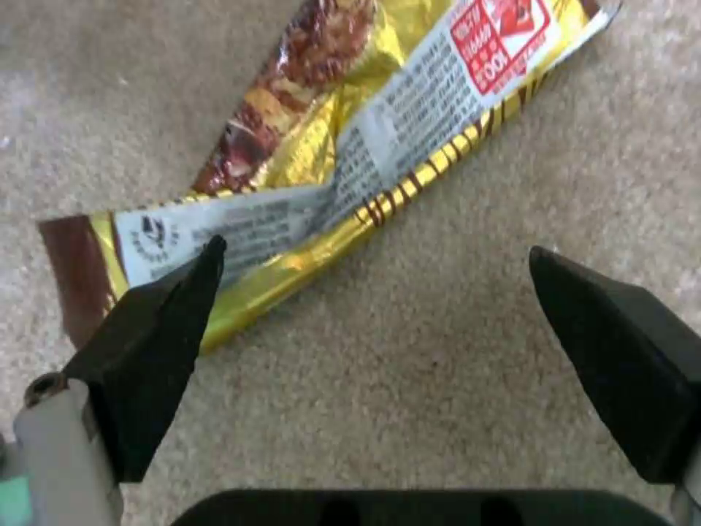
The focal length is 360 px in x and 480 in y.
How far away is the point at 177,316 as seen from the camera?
90 mm

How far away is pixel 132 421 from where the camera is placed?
0.074 metres

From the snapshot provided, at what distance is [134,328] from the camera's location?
7.9 centimetres

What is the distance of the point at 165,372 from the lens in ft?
0.280
